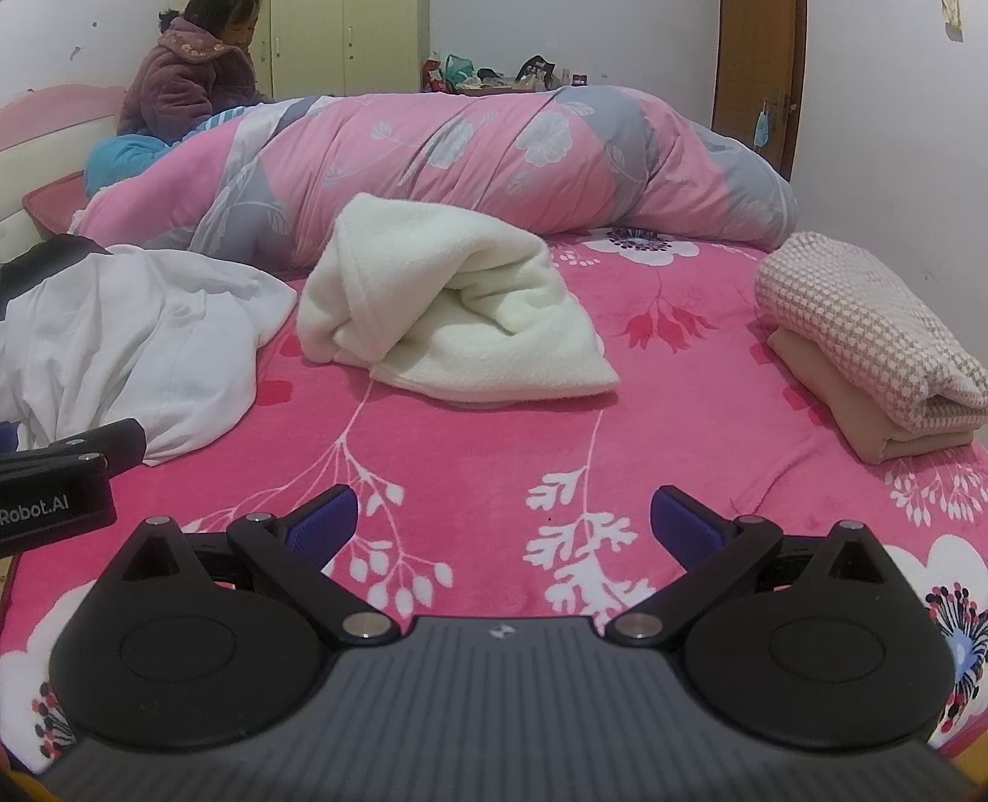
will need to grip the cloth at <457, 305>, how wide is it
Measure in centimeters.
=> 17.9
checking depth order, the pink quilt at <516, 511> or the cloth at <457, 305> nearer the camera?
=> pink quilt
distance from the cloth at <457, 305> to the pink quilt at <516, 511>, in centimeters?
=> 22.8
